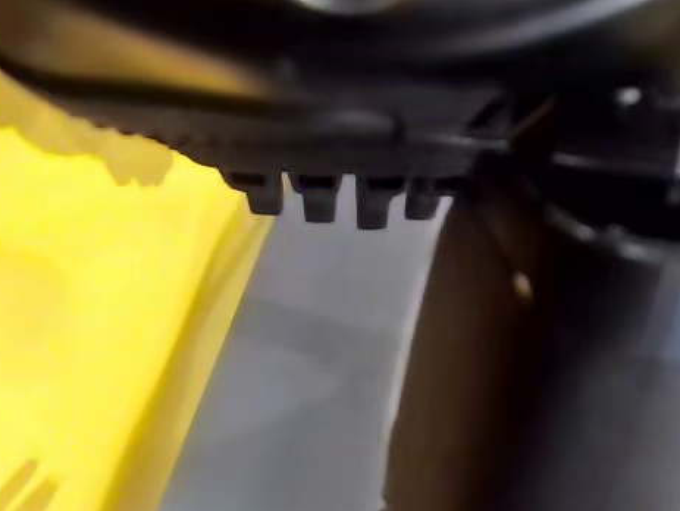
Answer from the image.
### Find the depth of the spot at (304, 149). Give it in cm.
7.2

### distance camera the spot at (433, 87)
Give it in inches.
2.2

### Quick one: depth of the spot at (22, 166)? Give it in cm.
16.0

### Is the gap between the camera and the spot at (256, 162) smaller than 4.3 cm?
no

